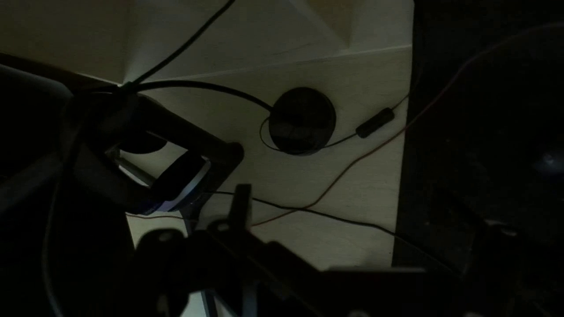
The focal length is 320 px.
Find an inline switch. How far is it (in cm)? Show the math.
Pixel: (374, 122)
Endpoints: (357, 135), (393, 110)
Apparent size = sqrt((393 - 357)^2 + (135 - 110)^2) = 44 px
True size ≈ 6.2 cm
Depth = focal length * true size / apparent size = 320 * 6.2 / 44 = 45.1 cm
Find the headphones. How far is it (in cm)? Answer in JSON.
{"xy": [182, 176], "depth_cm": 47.0}
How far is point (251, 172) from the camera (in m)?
0.608
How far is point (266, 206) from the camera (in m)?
0.587
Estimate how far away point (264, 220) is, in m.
0.588
